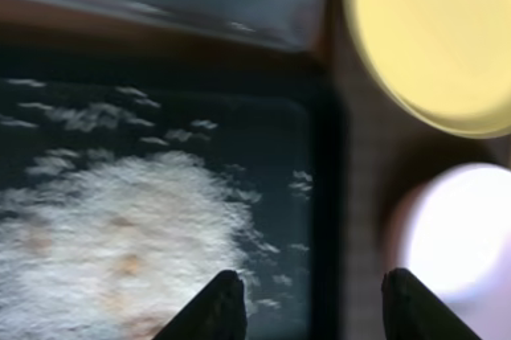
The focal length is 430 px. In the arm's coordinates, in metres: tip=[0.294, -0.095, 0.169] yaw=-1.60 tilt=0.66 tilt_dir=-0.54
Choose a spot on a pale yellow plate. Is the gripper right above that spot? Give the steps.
Pale yellow plate: pixel (454, 0)
Spot straight below the gripper: (204, 223)
Offset right in the picture ≈ 0.183 m
Offset up in the picture ≈ 0.167 m
Picture right, in the arm's axes = (cos(yaw), sin(yaw)) = (cos(-1.60), sin(-1.60)) = (-0.029, -1.000)
Picture up, in the arm's axes = (-sin(yaw), cos(yaw)) = (1.000, -0.029)
Move = offset right · picture right + offset up · picture up = 0.183 · (-0.029, -1.000) + 0.167 · (1.000, -0.029) = (0.162, -0.188) m
Goal = tip + move = (0.294, -0.095) + (0.162, -0.188) = (0.456, -0.283) m
Length of the move = √(0.162² + (-0.188)²) = 0.248 m
Lined up (within 0.02 m)? 0.248 ≥ 0.02, so no
